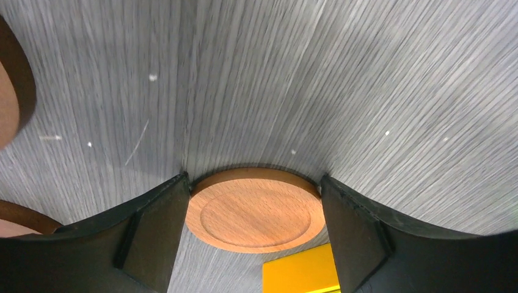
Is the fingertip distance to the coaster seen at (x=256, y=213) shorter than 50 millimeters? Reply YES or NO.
YES.

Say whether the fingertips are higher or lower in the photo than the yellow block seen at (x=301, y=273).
In the photo, the fingertips appear higher than the yellow block seen at (x=301, y=273).

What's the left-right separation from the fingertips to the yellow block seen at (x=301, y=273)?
Probably 3.5 centimeters to the right.

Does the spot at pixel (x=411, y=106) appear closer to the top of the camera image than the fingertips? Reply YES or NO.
YES.

